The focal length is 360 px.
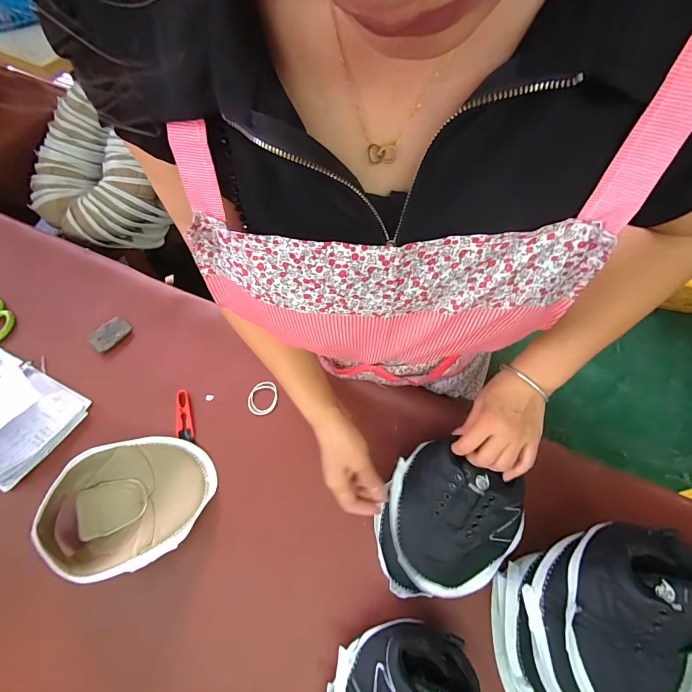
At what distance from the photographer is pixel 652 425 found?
1.30 m

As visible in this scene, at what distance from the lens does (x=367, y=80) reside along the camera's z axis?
17.5cm

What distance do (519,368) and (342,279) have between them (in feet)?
1.00

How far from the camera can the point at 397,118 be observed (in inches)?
7.38

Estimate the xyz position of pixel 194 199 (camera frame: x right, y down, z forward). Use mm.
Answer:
(-99, -97, 234)

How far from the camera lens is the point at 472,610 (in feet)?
1.64

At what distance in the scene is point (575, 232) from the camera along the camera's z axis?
0.21m

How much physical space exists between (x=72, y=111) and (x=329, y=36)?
107.0cm

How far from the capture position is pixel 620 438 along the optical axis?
1.28m

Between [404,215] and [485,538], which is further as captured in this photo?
[485,538]

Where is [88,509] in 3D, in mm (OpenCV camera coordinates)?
(-370, 236, 512)

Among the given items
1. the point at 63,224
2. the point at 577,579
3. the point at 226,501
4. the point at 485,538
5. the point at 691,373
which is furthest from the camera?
the point at 691,373

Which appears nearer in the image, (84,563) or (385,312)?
(385,312)

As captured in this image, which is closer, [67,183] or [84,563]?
[84,563]

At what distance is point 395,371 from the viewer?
48.8cm

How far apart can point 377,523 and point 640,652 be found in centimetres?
30.8

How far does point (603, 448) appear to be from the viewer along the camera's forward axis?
127.0 cm

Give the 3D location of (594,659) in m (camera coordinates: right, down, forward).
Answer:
(0.264, 0.334, 0.379)

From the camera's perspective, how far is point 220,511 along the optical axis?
21.24 inches

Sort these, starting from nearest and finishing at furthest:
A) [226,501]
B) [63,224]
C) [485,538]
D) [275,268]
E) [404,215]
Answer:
1. [404,215]
2. [275,268]
3. [485,538]
4. [226,501]
5. [63,224]

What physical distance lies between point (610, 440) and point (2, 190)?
1962 mm

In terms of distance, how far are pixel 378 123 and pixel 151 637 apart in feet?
2.28

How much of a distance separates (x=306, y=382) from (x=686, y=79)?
388 millimetres
